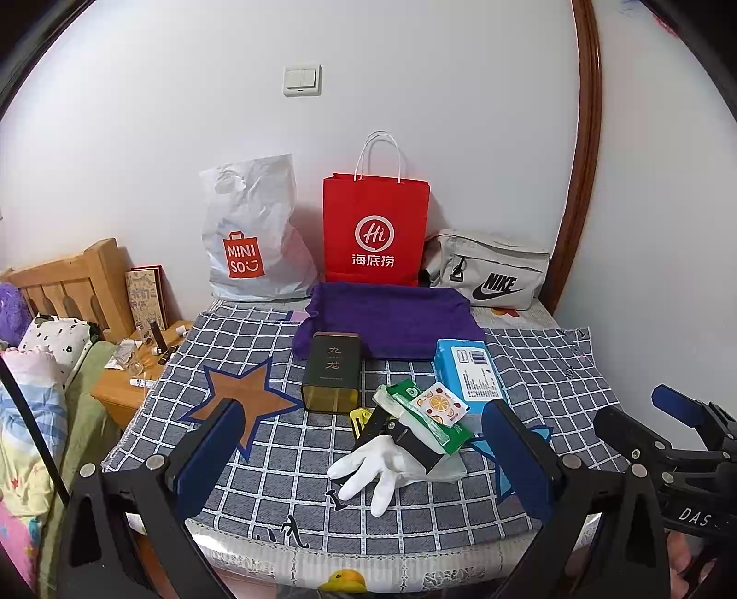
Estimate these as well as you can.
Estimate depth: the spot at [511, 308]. 68.4 cm.
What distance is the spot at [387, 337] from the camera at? 55.4 cm.
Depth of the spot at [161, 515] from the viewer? 4.2 cm.
